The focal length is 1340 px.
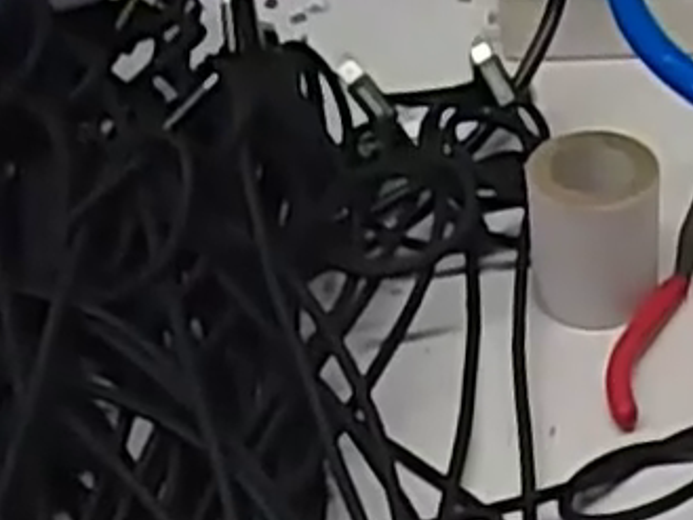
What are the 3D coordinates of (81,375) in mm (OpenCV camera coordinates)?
(-70, 32, 382)

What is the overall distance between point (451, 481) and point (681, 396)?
75mm

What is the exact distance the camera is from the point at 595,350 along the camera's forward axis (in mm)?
417

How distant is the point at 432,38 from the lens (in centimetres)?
57.4

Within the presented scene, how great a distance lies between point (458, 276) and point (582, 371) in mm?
60

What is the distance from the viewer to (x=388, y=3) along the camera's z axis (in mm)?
606

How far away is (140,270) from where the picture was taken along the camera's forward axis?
0.404 metres

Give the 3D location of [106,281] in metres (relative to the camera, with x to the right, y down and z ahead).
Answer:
(-0.066, 0.007, 0.400)

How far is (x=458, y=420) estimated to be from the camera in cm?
40.1

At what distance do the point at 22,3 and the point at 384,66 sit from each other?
0.155 meters

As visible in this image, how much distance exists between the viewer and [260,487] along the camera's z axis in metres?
0.351

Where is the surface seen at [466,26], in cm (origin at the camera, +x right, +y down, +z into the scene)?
(5.1, -9.9, 58.1)

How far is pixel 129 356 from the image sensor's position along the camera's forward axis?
0.387m

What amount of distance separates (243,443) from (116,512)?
36mm

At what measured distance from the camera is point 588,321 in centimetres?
41.6

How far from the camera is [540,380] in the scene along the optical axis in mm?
410

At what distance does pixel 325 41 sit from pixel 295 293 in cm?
22.4
